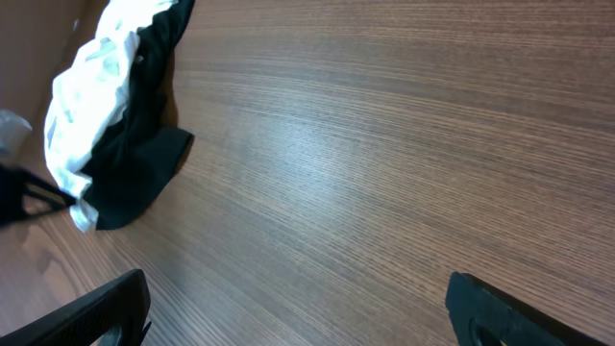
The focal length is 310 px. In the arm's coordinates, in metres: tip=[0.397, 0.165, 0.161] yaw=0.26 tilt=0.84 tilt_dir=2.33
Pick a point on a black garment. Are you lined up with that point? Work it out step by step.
Black garment: pixel (139, 148)
Spot straight below the gripper: (408, 273)
Gap right in the image ≈ -0.324 m
Gap up in the image ≈ 0.148 m
Image right, in the arm's axes = (cos(yaw), sin(yaw)) = (cos(0.26), sin(0.26)) = (0.966, 0.257)
Image up, in the arm's axes = (-sin(yaw), cos(yaw)) = (-0.257, 0.966)
Move = gap right × image right + gap up × image up = -0.324 × (0.966, 0.257) + 0.148 × (-0.257, 0.966) = (-0.351, 0.060) m
Target = tip + move = (0.397, 0.165) + (-0.351, 0.060) = (0.046, 0.225) m
Length of the move = √((-0.351)² + 0.060²) = 0.356 m
Lined up (within 0.02 m)? 0.356 ≥ 0.02, so no
